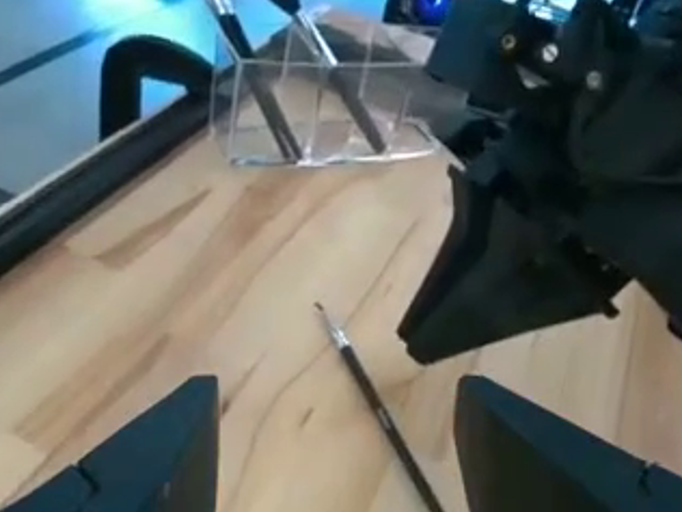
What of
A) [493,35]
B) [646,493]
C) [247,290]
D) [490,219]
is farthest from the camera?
[247,290]

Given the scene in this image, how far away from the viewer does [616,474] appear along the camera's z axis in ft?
0.24

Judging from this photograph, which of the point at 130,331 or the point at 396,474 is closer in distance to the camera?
the point at 396,474

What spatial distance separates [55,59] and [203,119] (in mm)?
2143

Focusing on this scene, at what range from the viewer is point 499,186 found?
0.30 meters

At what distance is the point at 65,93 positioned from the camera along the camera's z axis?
2208 mm

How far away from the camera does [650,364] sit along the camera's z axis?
413mm

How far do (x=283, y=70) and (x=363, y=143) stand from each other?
0.271 ft

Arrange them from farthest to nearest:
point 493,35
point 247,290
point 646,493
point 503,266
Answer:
point 247,290 > point 503,266 > point 493,35 > point 646,493

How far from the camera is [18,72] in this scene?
2250mm

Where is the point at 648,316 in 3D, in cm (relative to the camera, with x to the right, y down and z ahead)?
(18.9, 3.8, 44.8)

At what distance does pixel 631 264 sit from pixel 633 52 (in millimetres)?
83

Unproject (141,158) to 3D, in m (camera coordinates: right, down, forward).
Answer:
(-0.135, -0.065, 0.464)

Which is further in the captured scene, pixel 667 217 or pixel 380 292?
pixel 380 292

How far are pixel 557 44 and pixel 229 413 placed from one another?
0.21 metres

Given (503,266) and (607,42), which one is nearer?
(607,42)

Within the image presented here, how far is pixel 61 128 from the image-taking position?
204.6 cm

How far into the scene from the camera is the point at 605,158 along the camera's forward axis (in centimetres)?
24.3

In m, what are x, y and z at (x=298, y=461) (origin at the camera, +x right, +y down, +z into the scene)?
(-0.019, 0.093, 0.312)

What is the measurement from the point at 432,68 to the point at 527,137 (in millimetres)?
45

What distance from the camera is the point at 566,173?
0.855ft

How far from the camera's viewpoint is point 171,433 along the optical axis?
81mm

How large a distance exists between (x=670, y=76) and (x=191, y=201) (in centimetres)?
29.2
